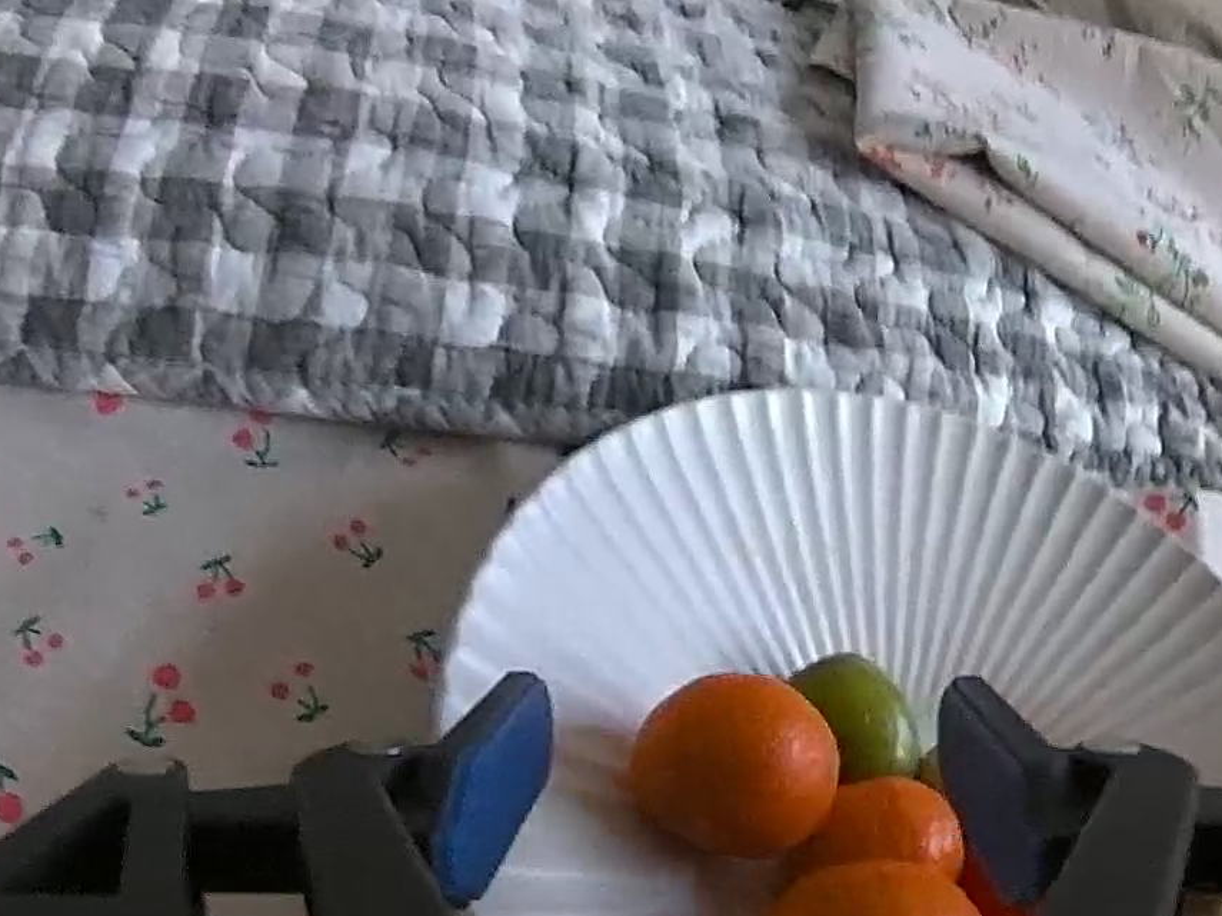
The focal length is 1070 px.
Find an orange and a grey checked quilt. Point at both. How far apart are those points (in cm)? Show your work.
Orange: pixel (732, 766), depth ≈ 18.1 cm
Grey checked quilt: pixel (176, 82), depth ≈ 24.7 cm
Difference in the image plane ≈ 21.6 cm
Depth difference = 24.7 - 18.1 = 6.6 cm
Total distance = sqrt(difference in the image plane^2 + depth difference^2) = sqrt(21.6^2 + 6.6^2) = 22.6 cm
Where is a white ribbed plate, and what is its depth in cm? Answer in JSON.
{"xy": [732, 533], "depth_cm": 24.6}
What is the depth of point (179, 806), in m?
0.082
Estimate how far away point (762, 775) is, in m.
0.181
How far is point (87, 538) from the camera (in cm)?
21.0
